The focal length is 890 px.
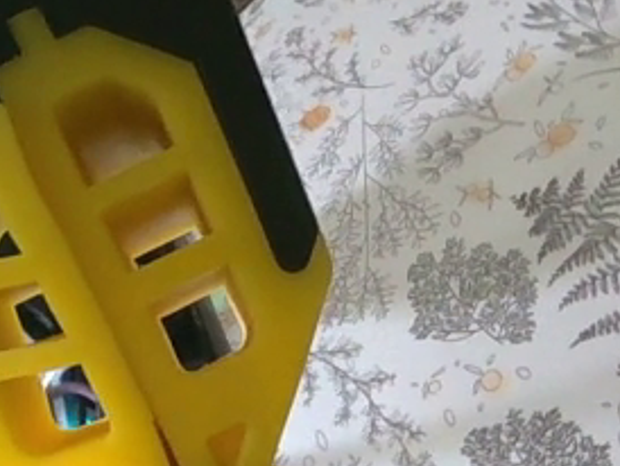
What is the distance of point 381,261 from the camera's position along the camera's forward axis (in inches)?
17.54

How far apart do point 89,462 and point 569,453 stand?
0.273 meters

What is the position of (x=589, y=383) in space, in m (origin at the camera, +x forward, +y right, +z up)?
(0.347, 0.102, -0.055)

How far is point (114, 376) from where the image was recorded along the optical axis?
0.309 feet

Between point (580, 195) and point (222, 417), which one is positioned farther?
point (580, 195)

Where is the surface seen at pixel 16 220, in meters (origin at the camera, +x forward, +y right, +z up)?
(0.088, -0.030, 0.001)

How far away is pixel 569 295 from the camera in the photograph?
37.3cm

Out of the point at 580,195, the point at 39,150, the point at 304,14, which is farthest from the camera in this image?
the point at 304,14

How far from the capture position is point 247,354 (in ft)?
0.324

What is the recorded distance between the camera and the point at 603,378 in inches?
13.59

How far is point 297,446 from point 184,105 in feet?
1.119

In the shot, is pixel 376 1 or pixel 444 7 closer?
pixel 444 7

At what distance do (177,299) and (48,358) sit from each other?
0.049ft

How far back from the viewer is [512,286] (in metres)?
0.392

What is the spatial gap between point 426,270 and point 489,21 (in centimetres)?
15.6

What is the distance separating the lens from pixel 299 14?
620 millimetres

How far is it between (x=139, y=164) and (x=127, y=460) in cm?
3.3

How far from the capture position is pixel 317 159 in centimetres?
52.1

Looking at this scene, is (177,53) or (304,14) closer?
(177,53)

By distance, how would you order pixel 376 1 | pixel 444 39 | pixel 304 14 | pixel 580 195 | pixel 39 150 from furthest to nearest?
pixel 304 14 → pixel 376 1 → pixel 444 39 → pixel 580 195 → pixel 39 150

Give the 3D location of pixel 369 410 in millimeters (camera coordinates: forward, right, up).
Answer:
(400, 25, -77)

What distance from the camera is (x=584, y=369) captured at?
352 millimetres

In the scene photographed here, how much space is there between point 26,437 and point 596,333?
0.296m
